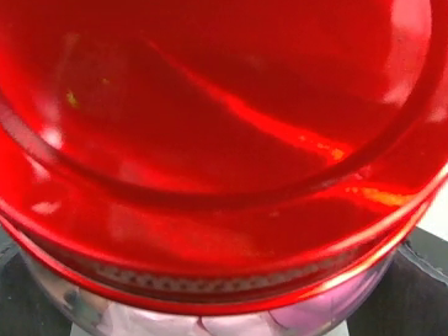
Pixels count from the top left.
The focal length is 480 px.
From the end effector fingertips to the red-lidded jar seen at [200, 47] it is 9.8 cm.
